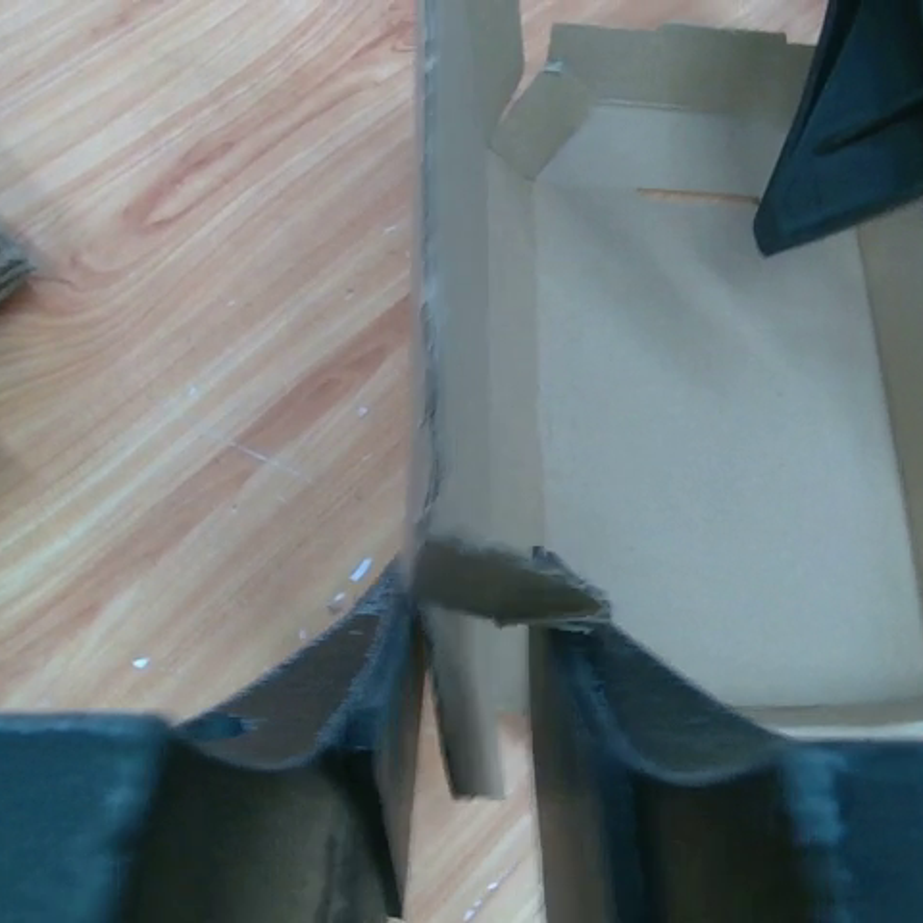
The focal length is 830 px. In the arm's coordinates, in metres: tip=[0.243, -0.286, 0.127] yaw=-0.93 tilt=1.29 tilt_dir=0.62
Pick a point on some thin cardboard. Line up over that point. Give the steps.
Thin cardboard: at (695, 422)
Where the gripper would land: (449, 668)
Offset right in the picture ≈ 0.082 m
Offset up in the picture ≈ 0.083 m
Picture right, in the arm's axes = (cos(yaw), sin(yaw)) = (cos(-0.93), sin(-0.93)) = (0.598, -0.802)
Picture up, in the arm's axes = (-sin(yaw), cos(yaw)) = (0.802, 0.598)
Move = offset right × picture right + offset up × picture up = 0.082 × (0.598, -0.802) + 0.083 × (0.802, 0.598) = (0.116, -0.016) m
Goal = tip + move = (0.243, -0.286) + (0.116, -0.016) = (0.359, -0.302) m
Distance to move = √(0.116² + (-0.016)²) = 0.117 m
Lined up already (within 0.02 m)? 0.117 ≥ 0.02, so no
